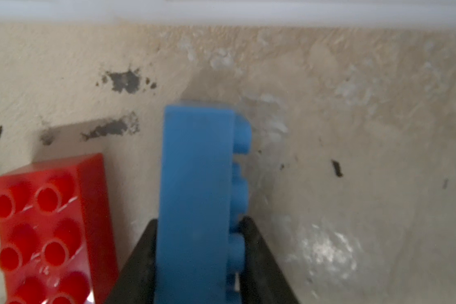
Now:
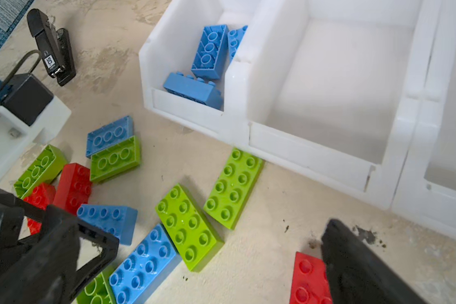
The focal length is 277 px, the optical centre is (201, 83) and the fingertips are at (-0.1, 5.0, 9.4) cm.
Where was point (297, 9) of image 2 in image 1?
out of view
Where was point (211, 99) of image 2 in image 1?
out of view
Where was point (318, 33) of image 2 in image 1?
out of view
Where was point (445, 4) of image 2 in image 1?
out of view
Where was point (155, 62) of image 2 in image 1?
out of view
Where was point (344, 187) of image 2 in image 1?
[24, 7]
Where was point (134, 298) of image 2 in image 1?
out of view
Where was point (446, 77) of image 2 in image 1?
out of view
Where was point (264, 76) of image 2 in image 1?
out of view
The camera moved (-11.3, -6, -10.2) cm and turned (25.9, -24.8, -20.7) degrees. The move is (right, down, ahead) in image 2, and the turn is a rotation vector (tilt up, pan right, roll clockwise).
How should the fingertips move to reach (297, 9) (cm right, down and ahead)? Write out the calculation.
In image 1: out of view, so can't triangulate
Depth by eye ≈ 27.7 cm
Right of the camera ≈ 9.6 cm
Down from the camera ≈ -7.0 cm
From the fingertips = (right, down, depth) - fingertips = (9.6, -7.0, 27.7) - (-0.1, 5.0, 9.4) = (9.7, -12.0, 18.3) cm
Between the fingers? no
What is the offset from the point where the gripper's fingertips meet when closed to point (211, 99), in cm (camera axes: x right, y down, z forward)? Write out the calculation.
In image 1: out of view, so can't triangulate
Depth by eye ≈ 29.0 cm
Right of the camera ≈ 1.0 cm
Down from the camera ≈ 1.5 cm
From the fingertips = (right, down, depth) - fingertips = (1.0, 1.5, 29.0) - (-0.1, 5.0, 9.4) = (1.1, -3.5, 19.6) cm
Between the fingers? no
